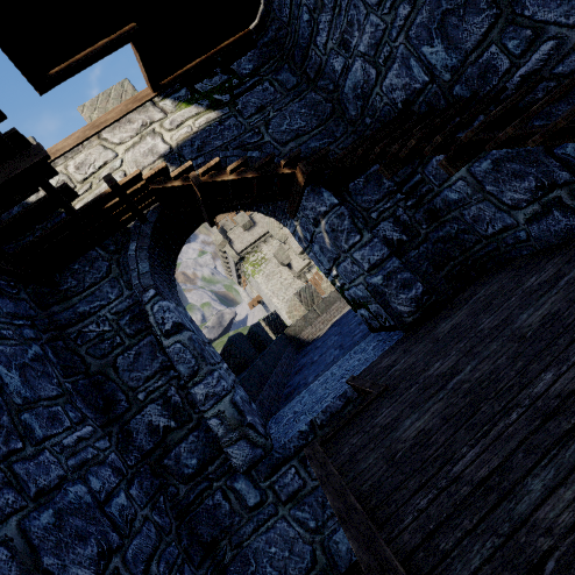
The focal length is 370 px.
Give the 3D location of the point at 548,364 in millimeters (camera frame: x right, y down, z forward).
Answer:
(1789, 518, 2733)

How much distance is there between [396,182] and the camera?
6327mm

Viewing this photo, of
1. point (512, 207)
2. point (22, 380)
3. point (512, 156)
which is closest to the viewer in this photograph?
point (22, 380)

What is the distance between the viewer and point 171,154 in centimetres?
612

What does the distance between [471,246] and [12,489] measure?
645 cm

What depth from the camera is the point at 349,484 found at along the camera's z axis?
318 centimetres

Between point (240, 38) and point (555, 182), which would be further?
point (240, 38)

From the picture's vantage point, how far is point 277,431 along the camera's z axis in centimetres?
642

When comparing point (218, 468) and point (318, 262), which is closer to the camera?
point (218, 468)

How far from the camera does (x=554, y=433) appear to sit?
7.06 feet

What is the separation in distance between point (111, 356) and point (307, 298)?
12.7 meters

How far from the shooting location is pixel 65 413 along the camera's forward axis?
4.44 m

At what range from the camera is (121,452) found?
199 inches

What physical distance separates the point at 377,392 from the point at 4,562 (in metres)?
3.62

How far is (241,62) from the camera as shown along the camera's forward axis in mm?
6501

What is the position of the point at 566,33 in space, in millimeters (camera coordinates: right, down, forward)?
(2408, -2217, 3240)

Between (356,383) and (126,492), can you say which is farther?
(356,383)

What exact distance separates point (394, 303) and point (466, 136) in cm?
299

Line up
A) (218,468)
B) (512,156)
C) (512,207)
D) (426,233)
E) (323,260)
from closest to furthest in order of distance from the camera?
(512,156), (512,207), (218,468), (426,233), (323,260)

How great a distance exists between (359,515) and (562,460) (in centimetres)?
126

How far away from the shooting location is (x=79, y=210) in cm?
469

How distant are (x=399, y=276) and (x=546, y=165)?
234cm

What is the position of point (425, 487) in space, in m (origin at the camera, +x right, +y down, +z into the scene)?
(0.86, 1.24, 2.50)
